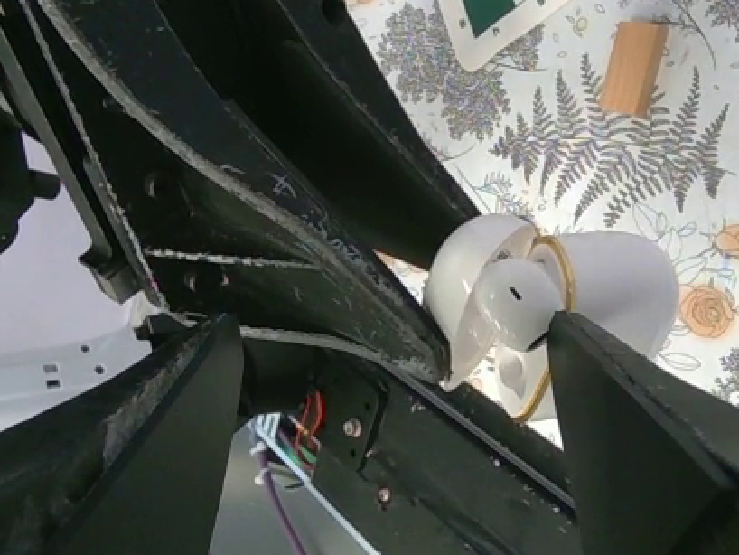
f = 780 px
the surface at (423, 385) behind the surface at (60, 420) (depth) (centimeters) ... 46.2
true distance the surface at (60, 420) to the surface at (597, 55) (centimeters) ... 42.3
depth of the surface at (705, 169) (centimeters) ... 40.4
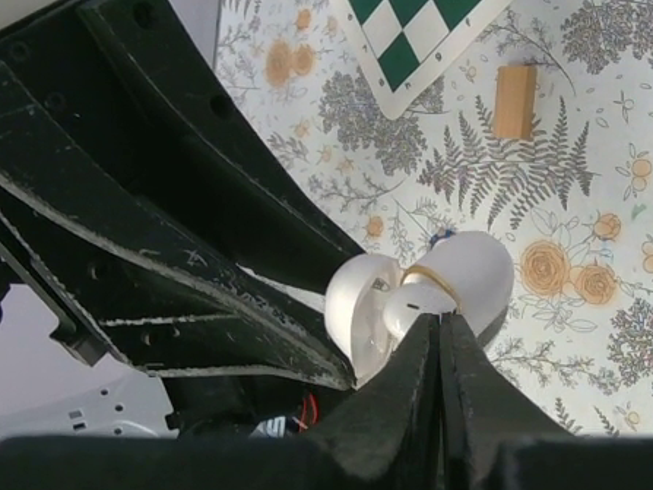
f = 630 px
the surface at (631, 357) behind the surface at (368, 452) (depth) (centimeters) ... 30.8
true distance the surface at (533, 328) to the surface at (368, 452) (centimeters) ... 39.5
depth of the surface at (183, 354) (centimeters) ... 20.7
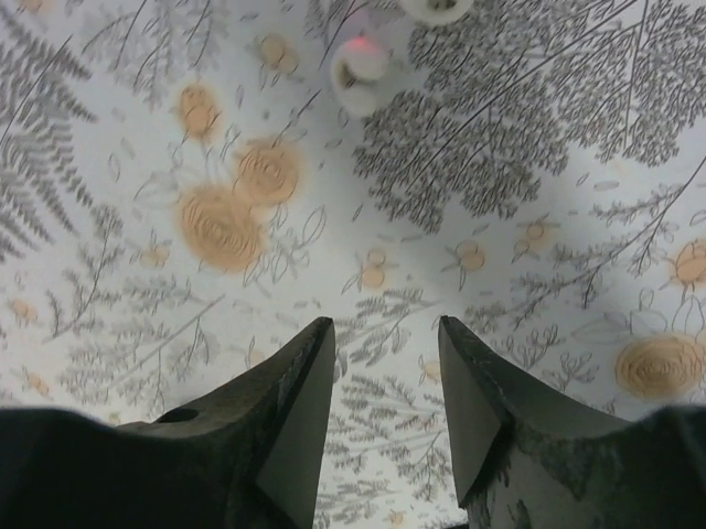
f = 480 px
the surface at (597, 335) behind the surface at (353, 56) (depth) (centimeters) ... 3.0
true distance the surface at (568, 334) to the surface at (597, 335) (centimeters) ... 1.3
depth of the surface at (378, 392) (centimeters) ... 26.2
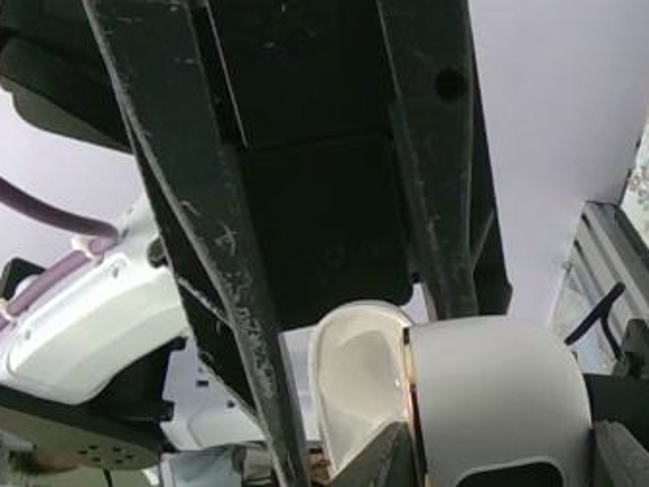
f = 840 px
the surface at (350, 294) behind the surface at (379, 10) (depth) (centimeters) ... 3.6
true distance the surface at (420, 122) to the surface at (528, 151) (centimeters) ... 63.7
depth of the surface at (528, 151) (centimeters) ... 80.1
